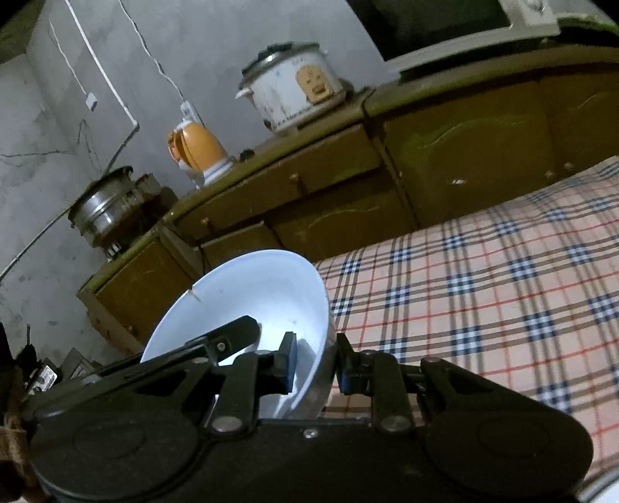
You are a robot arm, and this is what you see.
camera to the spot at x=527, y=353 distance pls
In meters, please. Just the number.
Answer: 0.247
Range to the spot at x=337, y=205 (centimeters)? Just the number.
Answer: 68.9
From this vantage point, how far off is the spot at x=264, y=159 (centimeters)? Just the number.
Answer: 66.0
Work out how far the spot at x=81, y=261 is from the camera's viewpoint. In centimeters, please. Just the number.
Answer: 153.2
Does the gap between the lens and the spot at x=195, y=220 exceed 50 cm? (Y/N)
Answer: Y
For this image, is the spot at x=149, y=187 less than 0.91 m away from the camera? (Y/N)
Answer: N
